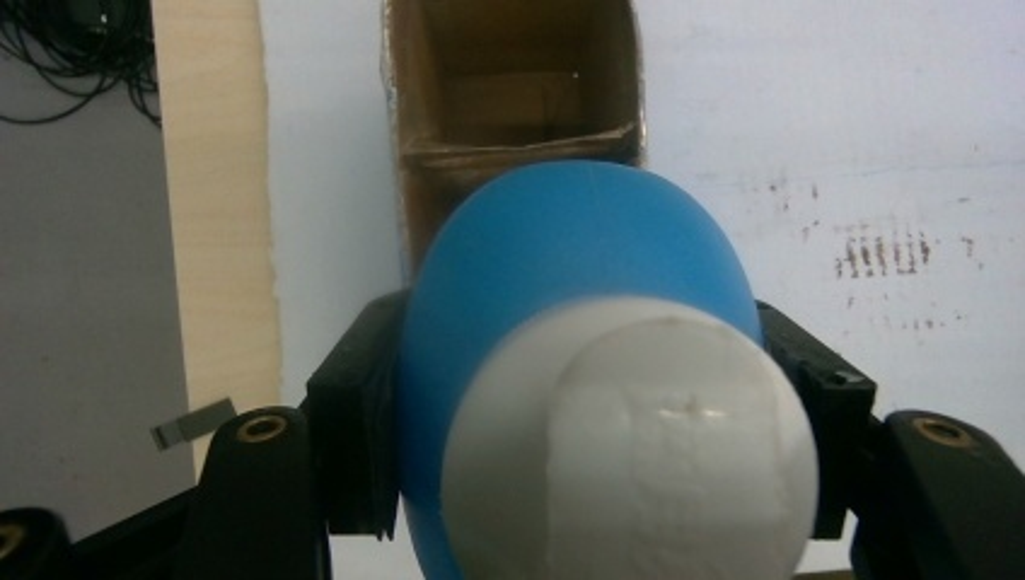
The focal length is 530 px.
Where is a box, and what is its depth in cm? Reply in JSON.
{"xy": [513, 71], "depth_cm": 37.7}
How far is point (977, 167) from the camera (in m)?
0.388
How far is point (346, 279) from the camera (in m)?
0.393
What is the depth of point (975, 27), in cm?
38.5
